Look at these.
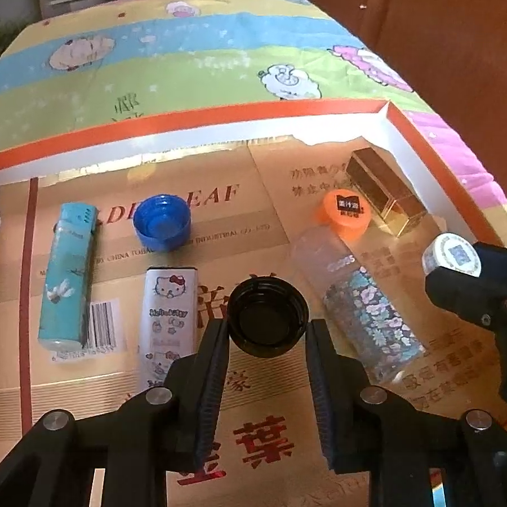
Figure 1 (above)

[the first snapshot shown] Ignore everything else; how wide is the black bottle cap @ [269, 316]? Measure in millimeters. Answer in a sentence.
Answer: My estimate is 30 millimeters.
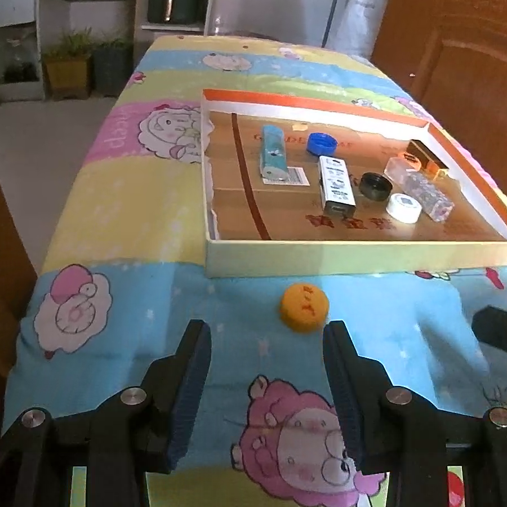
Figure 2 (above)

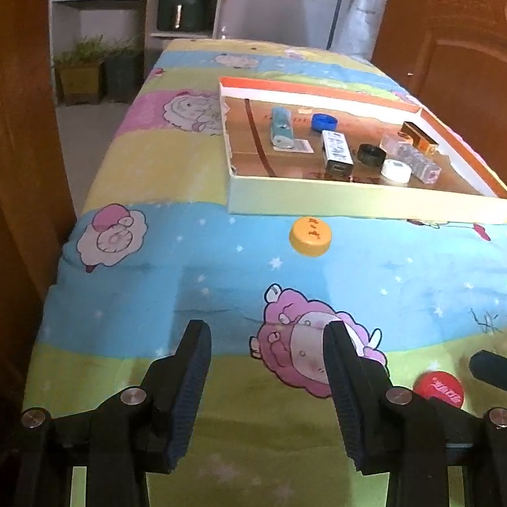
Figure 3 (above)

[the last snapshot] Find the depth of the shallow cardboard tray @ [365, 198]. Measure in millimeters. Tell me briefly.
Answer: Looks like 265 millimeters.
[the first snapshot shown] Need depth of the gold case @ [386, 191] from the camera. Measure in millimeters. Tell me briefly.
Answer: 198 millimeters.
